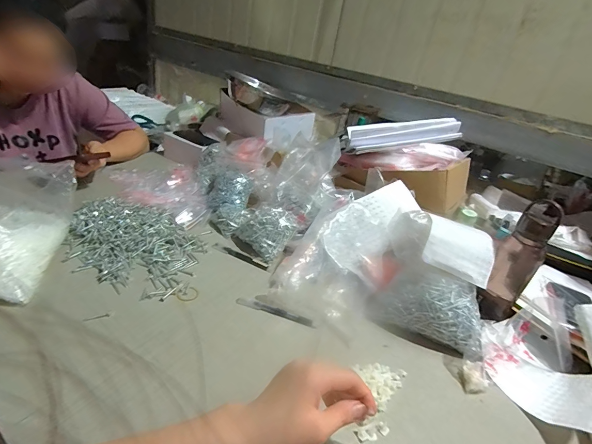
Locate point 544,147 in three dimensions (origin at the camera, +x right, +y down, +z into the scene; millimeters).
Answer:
(609, -183, 783)

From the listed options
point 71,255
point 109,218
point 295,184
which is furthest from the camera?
point 295,184

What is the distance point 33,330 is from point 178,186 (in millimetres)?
455

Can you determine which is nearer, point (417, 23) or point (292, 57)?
point (417, 23)

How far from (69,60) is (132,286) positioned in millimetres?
600

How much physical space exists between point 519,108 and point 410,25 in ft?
1.18

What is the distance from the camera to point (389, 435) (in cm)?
39.8

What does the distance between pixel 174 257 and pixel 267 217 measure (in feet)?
0.64

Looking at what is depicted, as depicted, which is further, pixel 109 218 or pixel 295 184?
pixel 295 184

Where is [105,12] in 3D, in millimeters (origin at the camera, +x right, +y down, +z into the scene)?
(-1193, -1312, 1995)

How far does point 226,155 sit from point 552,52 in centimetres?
80.0

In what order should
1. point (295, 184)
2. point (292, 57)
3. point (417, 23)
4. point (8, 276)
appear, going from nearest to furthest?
point (8, 276), point (295, 184), point (417, 23), point (292, 57)

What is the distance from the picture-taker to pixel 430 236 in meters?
0.52

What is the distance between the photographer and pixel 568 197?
0.91m

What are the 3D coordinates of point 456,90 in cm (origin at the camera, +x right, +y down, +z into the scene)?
(42.6, -34.9, 84.5)

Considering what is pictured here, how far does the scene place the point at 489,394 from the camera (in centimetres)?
47.2

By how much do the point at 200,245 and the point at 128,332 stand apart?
0.23m

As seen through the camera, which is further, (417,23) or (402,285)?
(417,23)

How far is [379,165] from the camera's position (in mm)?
761

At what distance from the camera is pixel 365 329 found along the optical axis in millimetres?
532

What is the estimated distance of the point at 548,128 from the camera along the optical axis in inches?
30.06

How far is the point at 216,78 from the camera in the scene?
4.557ft

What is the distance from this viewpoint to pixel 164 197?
2.489ft
